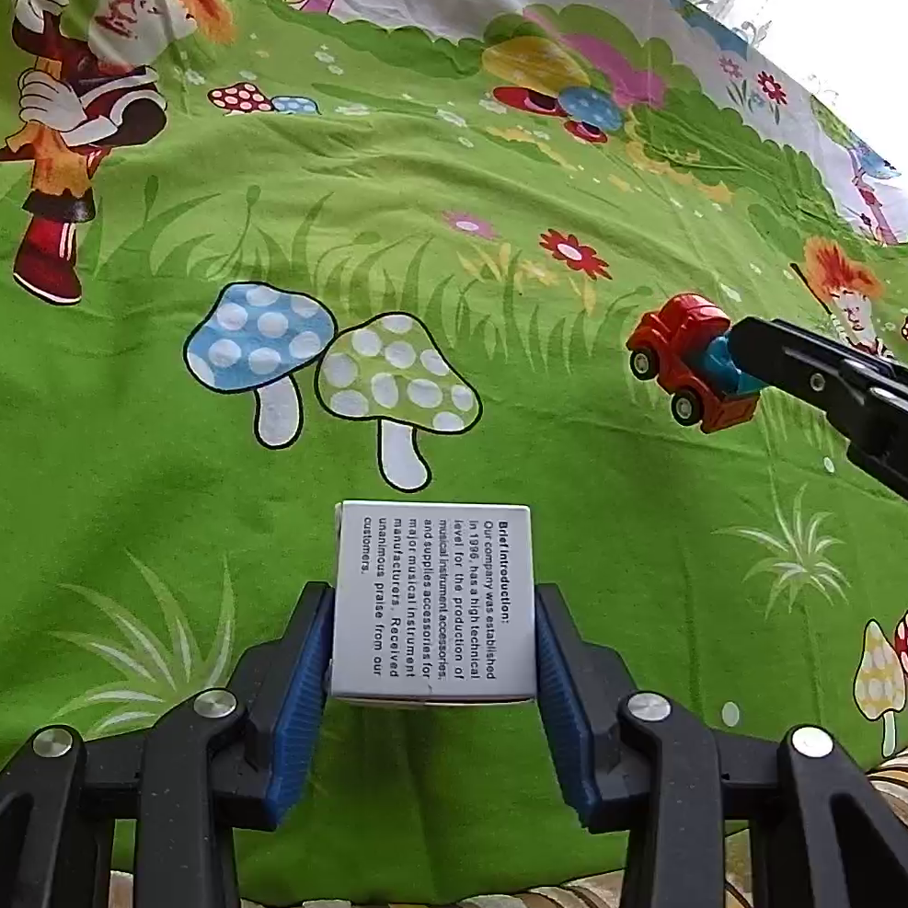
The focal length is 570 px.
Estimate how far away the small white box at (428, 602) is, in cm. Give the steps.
Actual size ≈ 3.8 cm
Edge pixels: (335, 600), (533, 605)
Apparent size = √((533 - 335)² + (605 - 600)²) = 198 px
Distance from the camera = focal length × actual size / apparent size = 570 × 3.8 / 198 = 10.9 cm
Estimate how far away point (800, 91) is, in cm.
43.4
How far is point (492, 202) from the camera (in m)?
0.271
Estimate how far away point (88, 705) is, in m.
0.107
